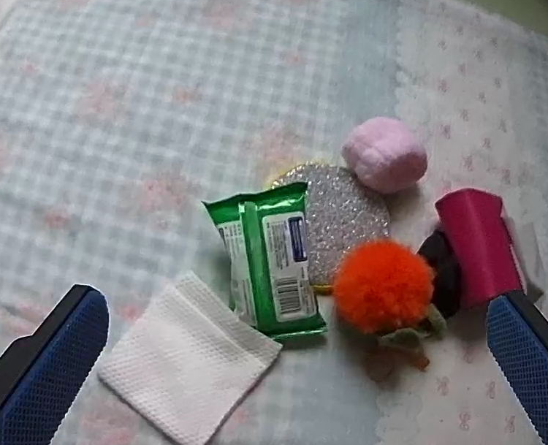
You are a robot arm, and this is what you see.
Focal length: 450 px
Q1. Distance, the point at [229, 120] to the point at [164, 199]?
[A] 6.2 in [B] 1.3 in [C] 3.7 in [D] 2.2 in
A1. C

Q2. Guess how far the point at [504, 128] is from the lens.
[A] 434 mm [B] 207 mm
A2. A

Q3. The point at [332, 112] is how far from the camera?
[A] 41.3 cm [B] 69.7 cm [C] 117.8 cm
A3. A

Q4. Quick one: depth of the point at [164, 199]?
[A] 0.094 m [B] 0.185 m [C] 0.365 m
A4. C

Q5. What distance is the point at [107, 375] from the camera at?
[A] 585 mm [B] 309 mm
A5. B

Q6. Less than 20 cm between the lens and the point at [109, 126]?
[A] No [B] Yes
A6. A

